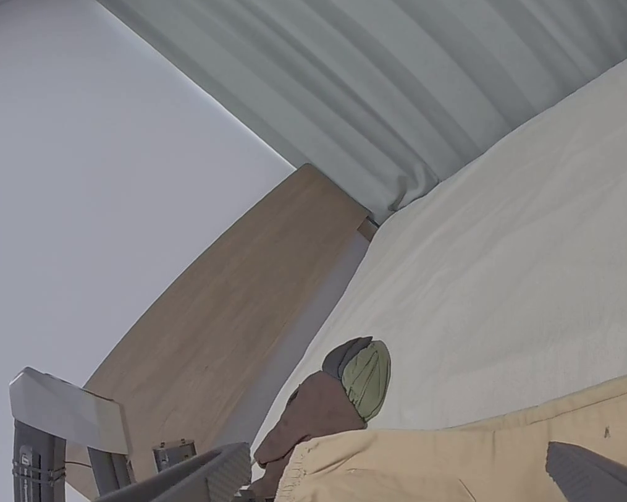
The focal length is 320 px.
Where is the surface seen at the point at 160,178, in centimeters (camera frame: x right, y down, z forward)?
(-61.4, -28.9, 126.3)

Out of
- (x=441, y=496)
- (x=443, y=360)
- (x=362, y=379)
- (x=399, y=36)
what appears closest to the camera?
(x=441, y=496)

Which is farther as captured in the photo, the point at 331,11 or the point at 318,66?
the point at 318,66

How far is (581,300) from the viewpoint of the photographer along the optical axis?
0.274 metres

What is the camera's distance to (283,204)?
1371 mm

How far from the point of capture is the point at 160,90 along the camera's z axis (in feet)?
4.752

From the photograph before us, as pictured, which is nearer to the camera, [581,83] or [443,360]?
[443,360]

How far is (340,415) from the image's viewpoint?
1.669 ft

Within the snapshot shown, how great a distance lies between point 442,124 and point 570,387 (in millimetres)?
1115

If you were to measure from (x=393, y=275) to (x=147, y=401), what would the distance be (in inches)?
31.34

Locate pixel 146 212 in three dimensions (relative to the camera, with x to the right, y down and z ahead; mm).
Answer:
(-624, -146, 1175)

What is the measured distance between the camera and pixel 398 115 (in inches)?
46.90

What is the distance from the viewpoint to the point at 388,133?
1.272 metres

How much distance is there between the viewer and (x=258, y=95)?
1.406 meters

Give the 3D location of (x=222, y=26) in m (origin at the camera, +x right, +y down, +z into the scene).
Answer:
(-0.440, -0.968, 1.284)

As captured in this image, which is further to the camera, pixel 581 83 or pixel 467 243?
pixel 581 83

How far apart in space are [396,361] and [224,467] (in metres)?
0.518

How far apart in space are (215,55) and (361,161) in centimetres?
82.9

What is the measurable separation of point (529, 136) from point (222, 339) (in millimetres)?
1134

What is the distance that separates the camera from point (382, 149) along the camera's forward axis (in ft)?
4.331

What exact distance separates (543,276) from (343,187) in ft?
3.835

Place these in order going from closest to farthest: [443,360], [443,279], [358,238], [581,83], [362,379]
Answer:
1. [443,360]
2. [362,379]
3. [443,279]
4. [581,83]
5. [358,238]

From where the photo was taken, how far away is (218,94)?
148.9 centimetres
